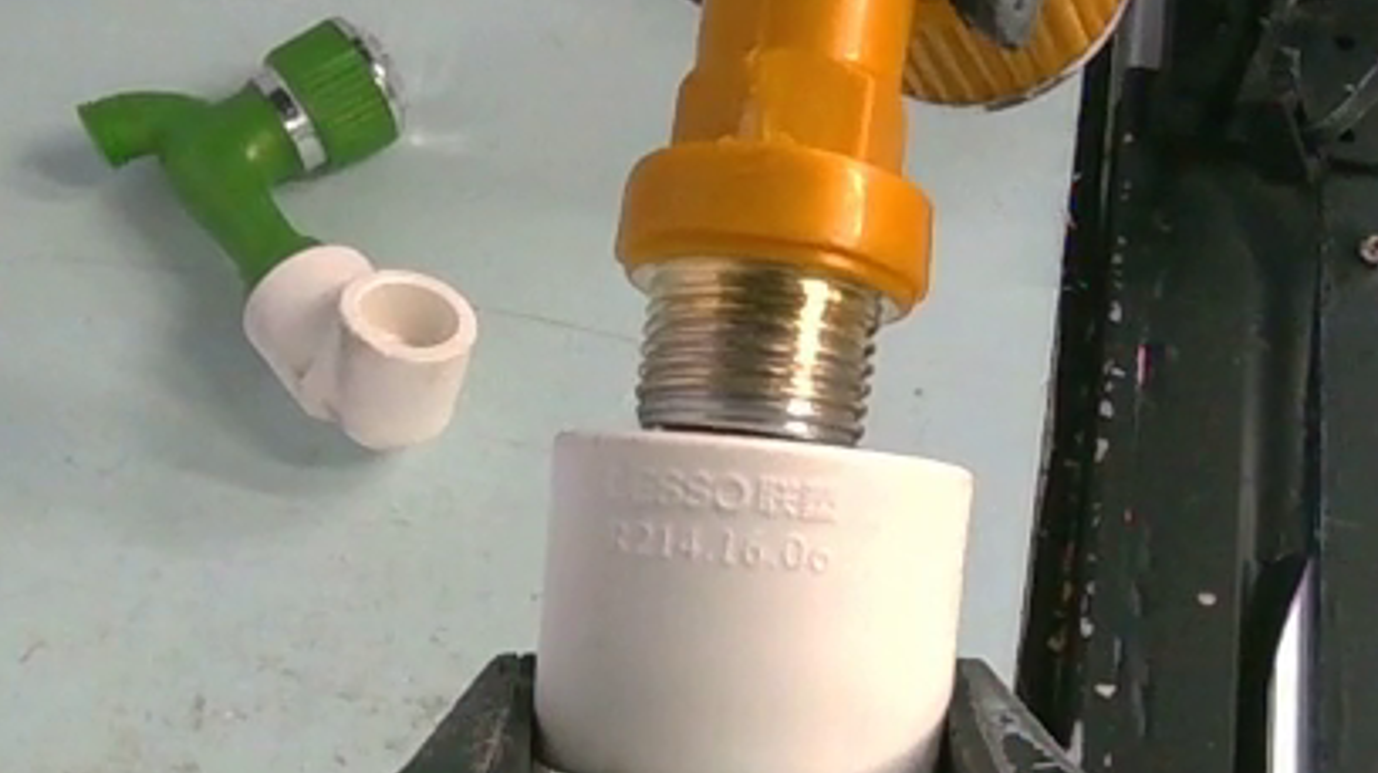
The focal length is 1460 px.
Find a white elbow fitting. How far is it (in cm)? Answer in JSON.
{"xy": [363, 335], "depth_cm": 34.6}
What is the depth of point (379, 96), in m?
0.418
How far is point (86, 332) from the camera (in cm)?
40.5
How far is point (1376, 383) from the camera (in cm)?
40.7
